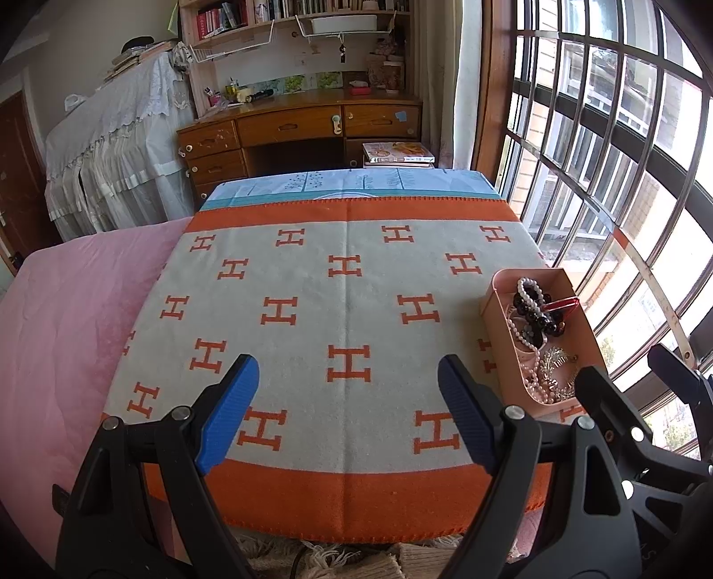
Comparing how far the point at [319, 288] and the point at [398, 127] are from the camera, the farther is the point at [398, 127].
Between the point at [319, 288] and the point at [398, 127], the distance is 101.3 cm.
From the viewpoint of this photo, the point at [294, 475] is 20.4 cm away.
